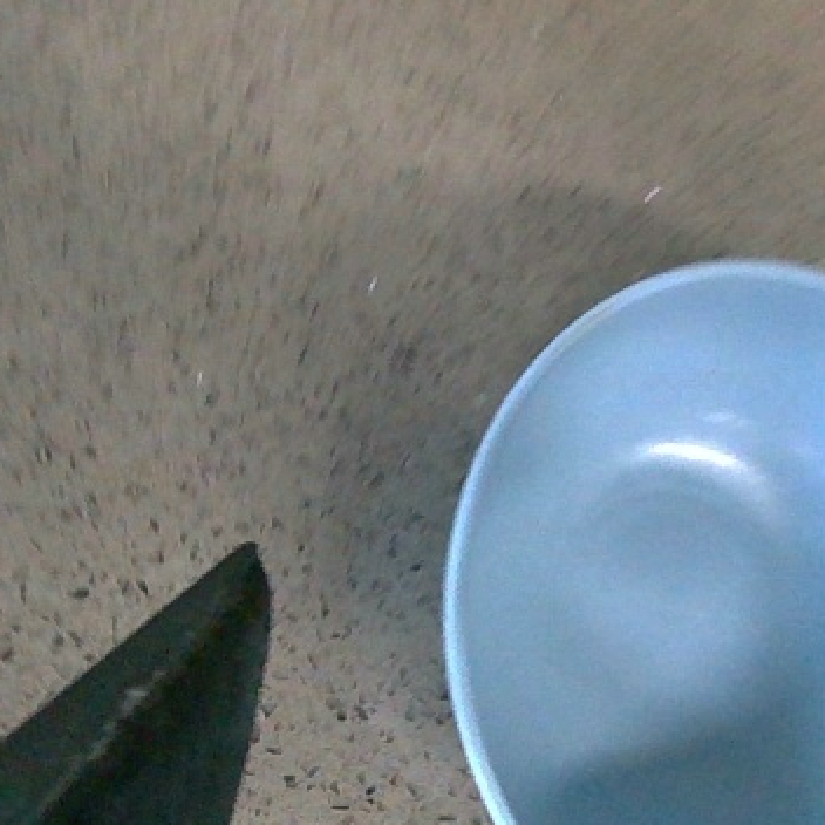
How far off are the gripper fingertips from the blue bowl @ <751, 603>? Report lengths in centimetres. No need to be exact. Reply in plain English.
The distance from the fingertips to the blue bowl @ <751, 603> is 16cm.
